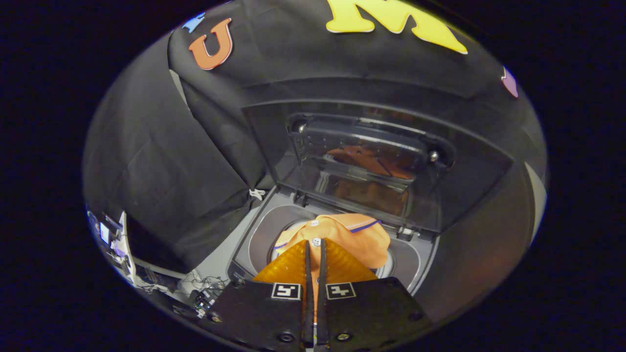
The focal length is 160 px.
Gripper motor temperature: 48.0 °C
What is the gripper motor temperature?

The gripper motor temperature is 48.0 °C.

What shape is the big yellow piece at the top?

The letter M

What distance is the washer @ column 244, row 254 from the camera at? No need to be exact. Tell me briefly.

Somewhere near 10 in.

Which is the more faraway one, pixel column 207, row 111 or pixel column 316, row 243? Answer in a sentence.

I'd go with pixel column 207, row 111.

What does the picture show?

A gripper with orange fingers reaches toward an orange cloth at an open-lidded machine, with black fabric and colorful letters behind it.

